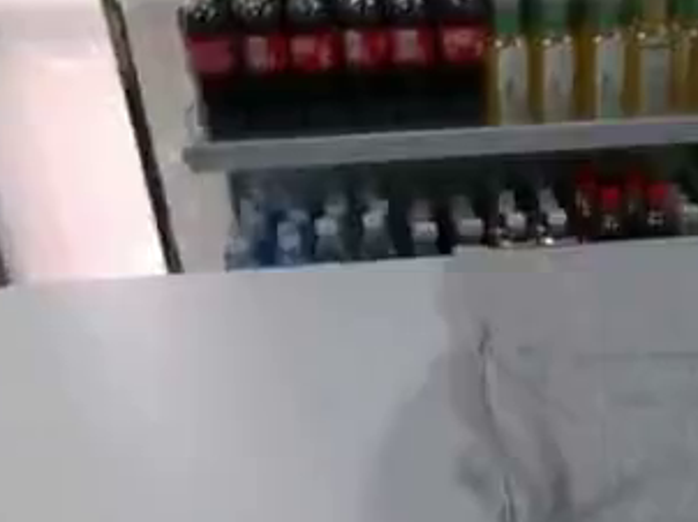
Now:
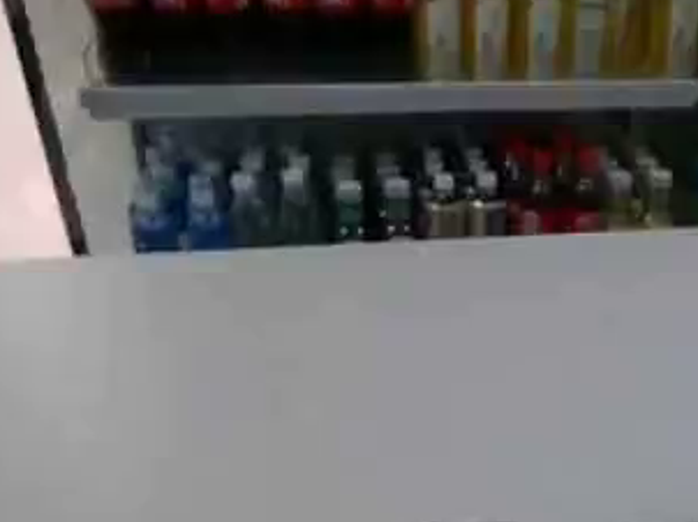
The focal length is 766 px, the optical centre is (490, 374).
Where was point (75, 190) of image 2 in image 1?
[177, 242]
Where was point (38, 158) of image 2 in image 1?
[147, 215]
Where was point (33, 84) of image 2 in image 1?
[144, 148]
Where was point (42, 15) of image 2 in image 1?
[153, 86]
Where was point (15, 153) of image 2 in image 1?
[127, 211]
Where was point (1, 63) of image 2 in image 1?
[117, 131]
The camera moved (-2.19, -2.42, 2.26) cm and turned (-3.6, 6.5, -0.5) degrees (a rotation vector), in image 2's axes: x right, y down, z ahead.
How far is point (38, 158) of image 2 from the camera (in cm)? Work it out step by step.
Match in image 1: (147, 215)
Lens distortion: small
Corrected for the turn = (147, 215) rotated by (3.6, -6.5, 0.5) degrees = (32, 149)
Parallax in y = 149 − 158 = -9 px, too small to triangulate
Depth ≈ 168.6 cm
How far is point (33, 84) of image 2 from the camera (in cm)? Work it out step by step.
Match in image 1: (144, 148)
Lens distortion: small
Corrected for the turn = (144, 148) rotated by (3.6, -6.5, 0.5) degrees = (26, 75)
Parallax in y = 75 − 84 = -9 px, too small to triangulate
Depth ≈ 93.5 cm
